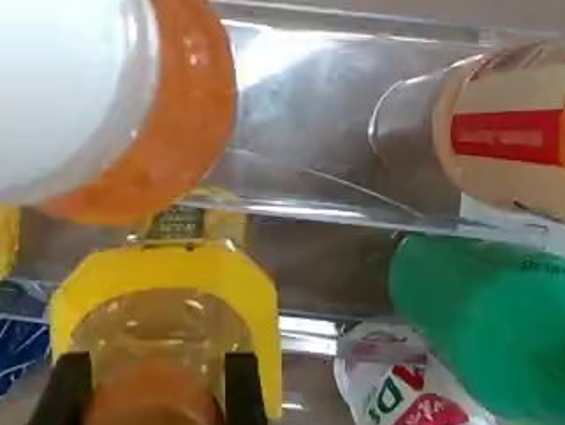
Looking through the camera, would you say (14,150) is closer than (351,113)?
Yes

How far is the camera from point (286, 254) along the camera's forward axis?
413 mm

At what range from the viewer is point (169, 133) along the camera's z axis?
0.126 m

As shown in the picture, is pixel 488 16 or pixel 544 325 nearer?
pixel 544 325

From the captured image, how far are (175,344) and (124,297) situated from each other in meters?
0.020

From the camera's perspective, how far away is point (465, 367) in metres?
0.270

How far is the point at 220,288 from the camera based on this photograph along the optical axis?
170 millimetres

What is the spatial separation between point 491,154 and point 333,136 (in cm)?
7.0

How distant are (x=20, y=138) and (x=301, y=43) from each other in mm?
200

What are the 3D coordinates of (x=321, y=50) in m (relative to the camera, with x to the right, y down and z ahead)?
(0.015, -0.063, 0.266)

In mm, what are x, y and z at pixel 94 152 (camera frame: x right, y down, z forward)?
(-23, -7, 81)

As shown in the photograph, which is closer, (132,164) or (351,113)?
(132,164)

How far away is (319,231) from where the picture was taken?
410 mm

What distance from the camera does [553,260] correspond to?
10.57 inches

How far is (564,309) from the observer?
242mm

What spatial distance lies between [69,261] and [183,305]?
0.875 feet

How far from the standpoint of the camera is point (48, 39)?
75 mm

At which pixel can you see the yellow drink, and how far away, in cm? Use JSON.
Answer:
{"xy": [162, 378], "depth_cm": 13.3}
